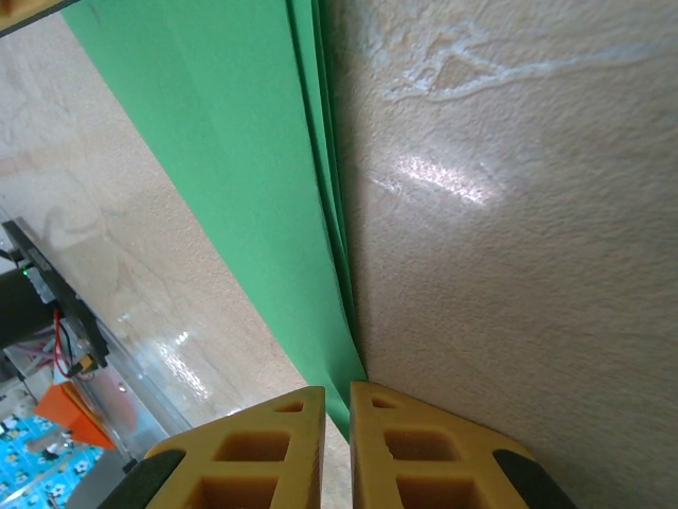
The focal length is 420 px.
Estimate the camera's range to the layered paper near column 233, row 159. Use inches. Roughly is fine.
Looking through the camera, the layered paper near column 233, row 159 is about 3 in away.
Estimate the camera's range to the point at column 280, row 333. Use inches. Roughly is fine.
Looking through the camera, the point at column 280, row 333 is about 4 in away.
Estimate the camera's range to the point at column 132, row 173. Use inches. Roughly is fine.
Looking through the camera, the point at column 132, row 173 is about 5 in away.
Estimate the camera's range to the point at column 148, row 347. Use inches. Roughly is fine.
Looking through the camera, the point at column 148, row 347 is about 9 in away.
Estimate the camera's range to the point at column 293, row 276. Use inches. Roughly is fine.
Looking through the camera, the point at column 293, row 276 is about 3 in away.
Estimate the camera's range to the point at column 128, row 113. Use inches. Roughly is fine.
Looking through the camera, the point at column 128, row 113 is about 4 in away.
